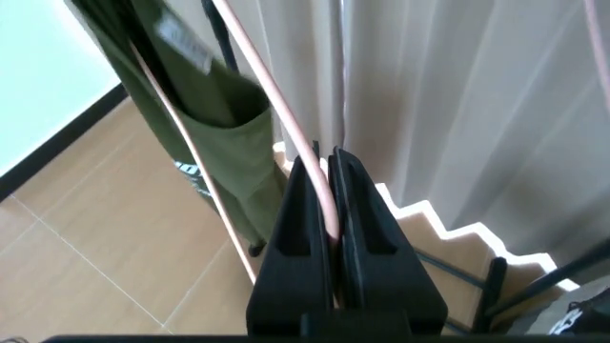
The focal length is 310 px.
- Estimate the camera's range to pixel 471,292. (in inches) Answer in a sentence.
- The distance from the camera to pixel 471,292 is 36.5 inches.
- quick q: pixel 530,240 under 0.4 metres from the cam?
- No.
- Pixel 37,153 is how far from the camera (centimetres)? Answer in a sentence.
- From where the picture was taken, pixel 37,153 is about 138.0 centimetres away.
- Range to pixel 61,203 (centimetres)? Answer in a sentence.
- Pixel 61,203 is at a depth of 129.0 centimetres.
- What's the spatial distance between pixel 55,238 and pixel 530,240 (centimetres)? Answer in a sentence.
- The actual distance between pixel 55,238 and pixel 530,240 is close to 165.2 centimetres.
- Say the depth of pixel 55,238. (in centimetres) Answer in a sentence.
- The distance from the camera to pixel 55,238 is 120.3 centimetres.
